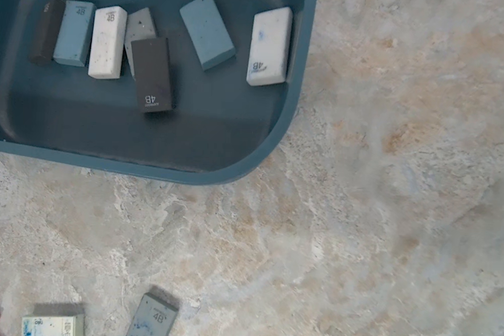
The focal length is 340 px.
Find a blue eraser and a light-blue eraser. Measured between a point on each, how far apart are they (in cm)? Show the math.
Blue eraser: pixel (200, 13), depth ≈ 23.9 cm
Light-blue eraser: pixel (72, 48), depth ≈ 25.6 cm
Gap across the image ≈ 9.8 cm
Depth gap = 25.6 − 23.9 = 1.7 cm
Straight-line distance = √(gap across the image² + depth gap²) = √(9.8² + 1.7²) = 9.9 cm
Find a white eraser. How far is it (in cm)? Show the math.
Location: (274, 21)
Opposite edges: (265, 84), (273, 9)
Apparent size = √((273 − 265)² + (84 − 9)²) = 75 px
Actual size ≈ 4.7 cm
Depth = focal length × actual size ÷ apparent size = 340 × 4.7 ÷ 75 = 21.3 cm
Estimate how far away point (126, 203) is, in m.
0.247
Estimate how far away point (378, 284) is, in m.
0.206
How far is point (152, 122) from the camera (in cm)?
24.6
